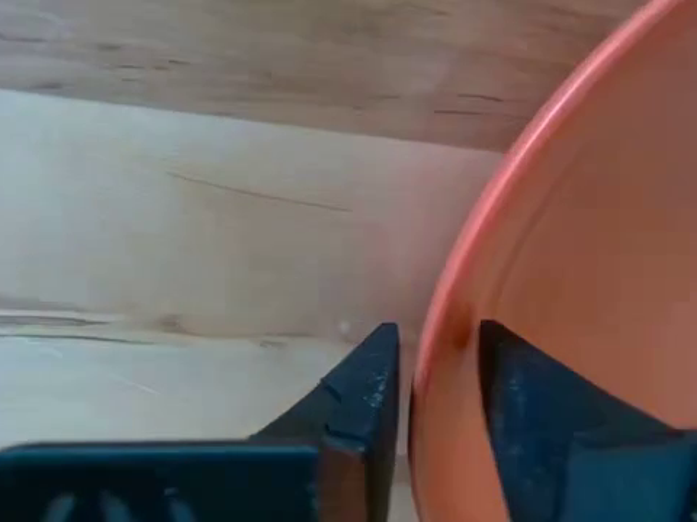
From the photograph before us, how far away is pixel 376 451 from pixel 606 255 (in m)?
0.087

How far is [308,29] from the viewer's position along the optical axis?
91 millimetres

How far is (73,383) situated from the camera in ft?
0.383

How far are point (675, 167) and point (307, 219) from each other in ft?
0.297

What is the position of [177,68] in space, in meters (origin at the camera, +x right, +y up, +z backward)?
(-0.032, 0.036, -0.091)

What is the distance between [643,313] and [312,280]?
0.091 meters

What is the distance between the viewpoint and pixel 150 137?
0.315ft

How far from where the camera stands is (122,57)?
90mm

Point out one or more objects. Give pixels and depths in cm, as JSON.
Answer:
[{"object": "terracotta plate", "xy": [649, 218], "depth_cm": 11.2}]

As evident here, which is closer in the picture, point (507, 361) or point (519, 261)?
point (507, 361)

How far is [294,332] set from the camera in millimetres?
118

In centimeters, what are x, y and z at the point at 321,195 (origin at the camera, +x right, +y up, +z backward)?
(-0.6, 1.4, -10.4)

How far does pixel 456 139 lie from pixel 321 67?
0.107 ft

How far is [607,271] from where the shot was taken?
11.7 cm

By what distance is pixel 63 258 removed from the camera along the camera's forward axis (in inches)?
4.10

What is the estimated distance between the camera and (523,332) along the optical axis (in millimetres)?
119

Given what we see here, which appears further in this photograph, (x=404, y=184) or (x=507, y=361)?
(x=404, y=184)
